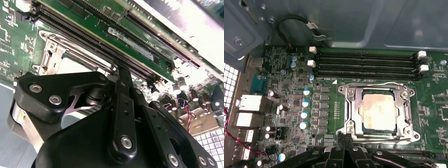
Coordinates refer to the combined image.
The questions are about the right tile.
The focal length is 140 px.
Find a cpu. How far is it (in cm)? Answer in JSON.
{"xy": [378, 110], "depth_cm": 17.0}
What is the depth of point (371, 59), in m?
0.20
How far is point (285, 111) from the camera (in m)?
0.18
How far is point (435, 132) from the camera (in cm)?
17.1
